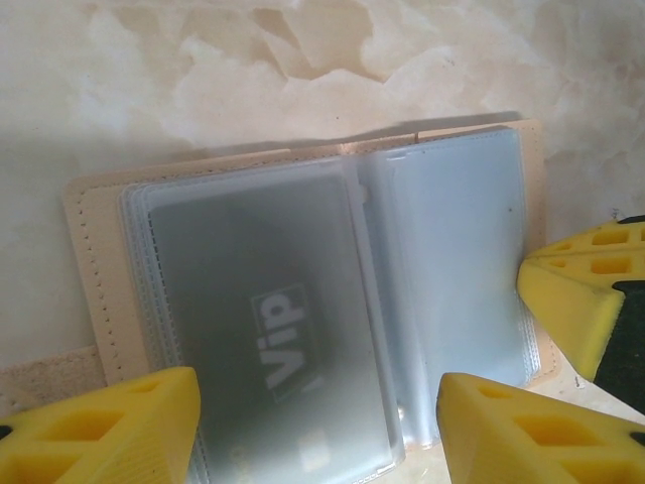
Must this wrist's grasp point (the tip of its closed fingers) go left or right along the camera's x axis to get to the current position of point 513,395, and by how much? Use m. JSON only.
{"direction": "right", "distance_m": 0.038}

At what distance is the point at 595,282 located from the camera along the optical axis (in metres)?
0.117

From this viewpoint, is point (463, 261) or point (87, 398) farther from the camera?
point (463, 261)

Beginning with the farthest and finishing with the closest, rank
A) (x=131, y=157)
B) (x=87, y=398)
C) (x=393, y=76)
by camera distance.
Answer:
(x=393, y=76) > (x=131, y=157) > (x=87, y=398)

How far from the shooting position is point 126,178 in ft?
0.321

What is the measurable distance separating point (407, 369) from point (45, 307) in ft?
0.333

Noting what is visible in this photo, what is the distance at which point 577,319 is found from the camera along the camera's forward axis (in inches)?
4.77

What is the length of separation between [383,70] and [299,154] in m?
0.043

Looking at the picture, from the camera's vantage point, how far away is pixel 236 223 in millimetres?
103

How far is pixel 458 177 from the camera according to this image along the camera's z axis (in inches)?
5.17

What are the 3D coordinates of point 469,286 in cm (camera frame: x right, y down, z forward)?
(5.2, 1.4, 13.5)

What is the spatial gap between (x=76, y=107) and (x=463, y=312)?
0.420 feet

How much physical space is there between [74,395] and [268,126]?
86mm

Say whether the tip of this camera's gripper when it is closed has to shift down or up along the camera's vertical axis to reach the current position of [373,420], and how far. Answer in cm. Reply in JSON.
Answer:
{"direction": "down", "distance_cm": 1.9}

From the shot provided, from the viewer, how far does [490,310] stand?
0.140 metres

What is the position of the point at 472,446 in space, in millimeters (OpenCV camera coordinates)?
(30, 38, 75)

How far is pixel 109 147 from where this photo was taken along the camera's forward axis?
9.9 cm

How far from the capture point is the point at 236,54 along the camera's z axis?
111 mm

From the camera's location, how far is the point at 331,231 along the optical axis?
4.45 inches

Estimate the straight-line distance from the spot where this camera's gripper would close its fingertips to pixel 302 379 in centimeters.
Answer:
1.8

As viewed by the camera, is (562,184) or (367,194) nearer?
(367,194)

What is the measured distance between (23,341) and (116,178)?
0.044 m

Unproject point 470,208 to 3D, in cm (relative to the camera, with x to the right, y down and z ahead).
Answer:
(5.2, -1.3, 13.4)

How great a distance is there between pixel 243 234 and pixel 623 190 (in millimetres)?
183

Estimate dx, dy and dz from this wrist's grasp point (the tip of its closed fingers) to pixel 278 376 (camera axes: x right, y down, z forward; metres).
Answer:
(-0.011, 0.001, 0.014)

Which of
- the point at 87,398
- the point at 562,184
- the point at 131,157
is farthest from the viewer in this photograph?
the point at 562,184

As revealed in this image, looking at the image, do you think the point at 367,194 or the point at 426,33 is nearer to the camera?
the point at 367,194
